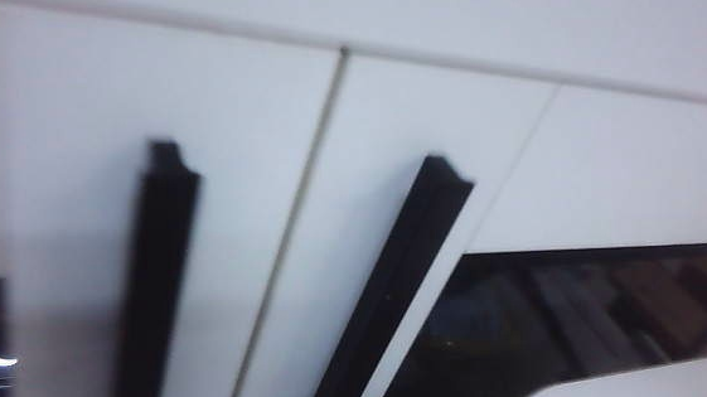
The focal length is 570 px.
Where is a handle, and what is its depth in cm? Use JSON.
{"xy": [437, 197], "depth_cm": 16.2}
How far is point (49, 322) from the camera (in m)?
0.15
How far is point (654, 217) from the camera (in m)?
0.24
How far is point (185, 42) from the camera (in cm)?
11.6
